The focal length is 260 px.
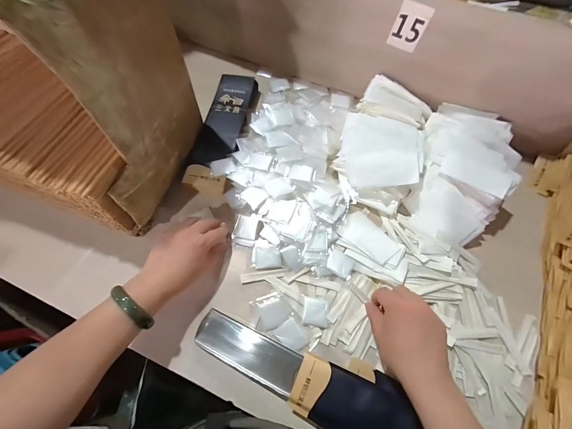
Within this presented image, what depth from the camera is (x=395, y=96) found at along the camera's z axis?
19.46 inches

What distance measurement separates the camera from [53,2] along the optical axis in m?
0.224

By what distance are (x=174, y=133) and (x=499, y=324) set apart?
0.589 metres

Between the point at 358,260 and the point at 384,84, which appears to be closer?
the point at 358,260

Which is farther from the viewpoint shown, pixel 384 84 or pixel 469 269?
pixel 384 84

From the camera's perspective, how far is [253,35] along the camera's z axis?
22.30 inches

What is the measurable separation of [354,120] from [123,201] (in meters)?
0.400

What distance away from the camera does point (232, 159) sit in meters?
0.481

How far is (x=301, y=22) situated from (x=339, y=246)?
0.445 m

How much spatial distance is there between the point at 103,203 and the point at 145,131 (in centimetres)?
11.5

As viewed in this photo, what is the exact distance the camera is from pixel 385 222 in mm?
462

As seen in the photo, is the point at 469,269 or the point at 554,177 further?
the point at 554,177

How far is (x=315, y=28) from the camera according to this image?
0.519 m

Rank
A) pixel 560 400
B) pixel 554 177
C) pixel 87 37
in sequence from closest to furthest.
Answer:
pixel 87 37 → pixel 560 400 → pixel 554 177

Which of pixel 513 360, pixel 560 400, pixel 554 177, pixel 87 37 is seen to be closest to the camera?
pixel 87 37

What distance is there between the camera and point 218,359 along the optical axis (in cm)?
38.9

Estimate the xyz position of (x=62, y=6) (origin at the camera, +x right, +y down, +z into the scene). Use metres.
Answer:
(-0.198, -0.185, 0.231)

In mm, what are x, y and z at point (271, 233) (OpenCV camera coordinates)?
(-24, 33, 447)

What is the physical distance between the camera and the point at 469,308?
0.403 m

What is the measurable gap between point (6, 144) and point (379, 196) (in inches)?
21.85

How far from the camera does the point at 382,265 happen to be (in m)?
0.415

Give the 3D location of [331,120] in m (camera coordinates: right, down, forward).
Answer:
(0.093, -0.192, 0.531)

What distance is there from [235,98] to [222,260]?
0.340 metres
